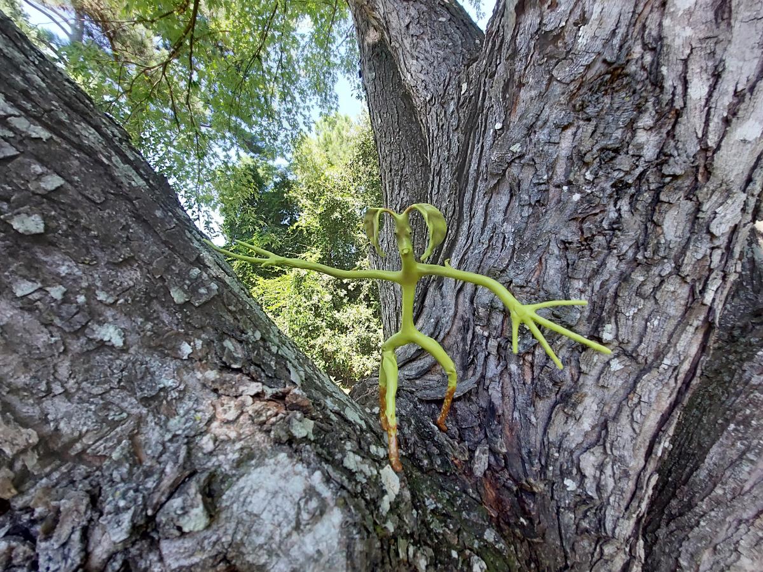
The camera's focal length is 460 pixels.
Compute the real length of the green bowtruckle figure seen at 408,294. [mm] Leave out the unit.
Answer:
260
